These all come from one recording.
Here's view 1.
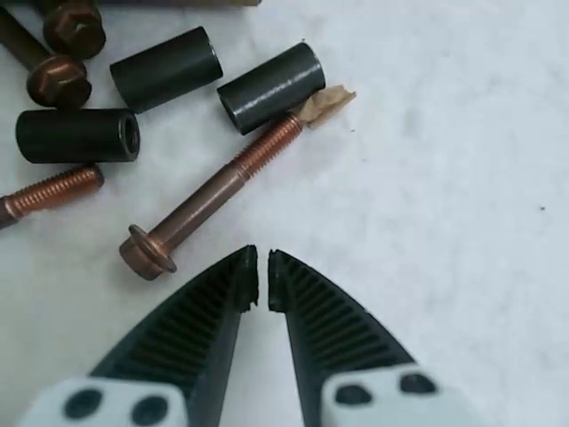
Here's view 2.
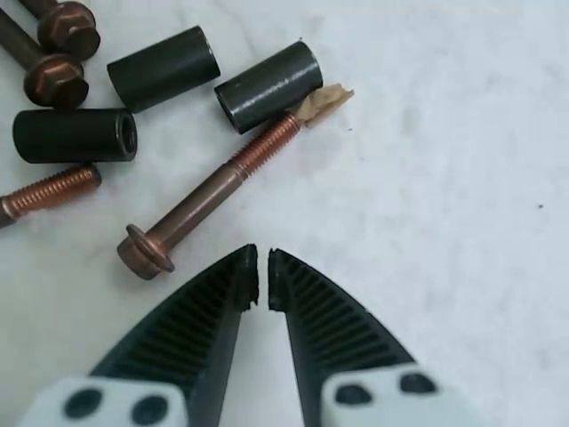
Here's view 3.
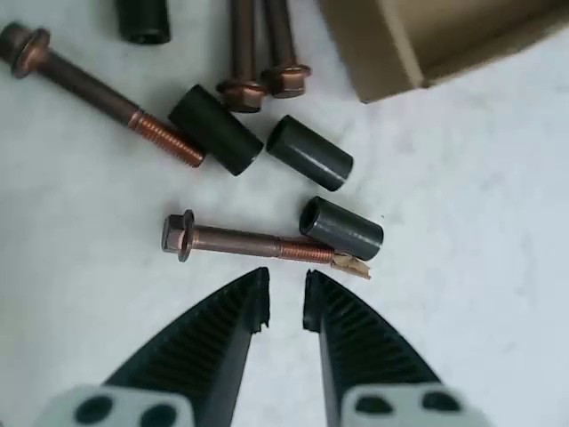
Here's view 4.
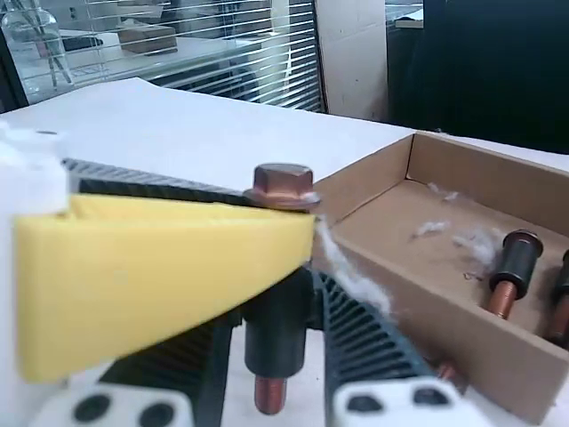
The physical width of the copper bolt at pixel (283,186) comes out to 1.8 centimeters.
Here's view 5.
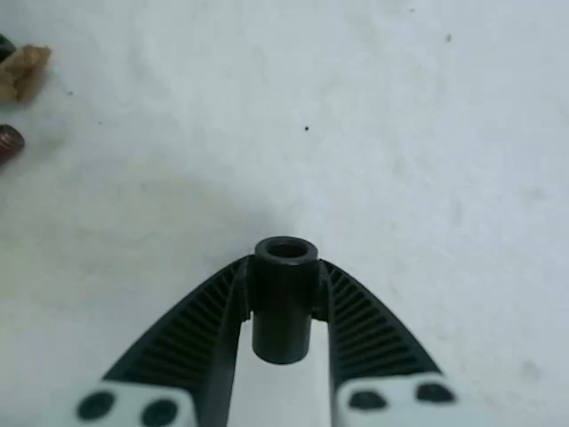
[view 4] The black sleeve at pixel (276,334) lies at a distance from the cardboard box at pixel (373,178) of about 22.1 centimeters.
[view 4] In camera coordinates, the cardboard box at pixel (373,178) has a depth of 31.9 centimeters.
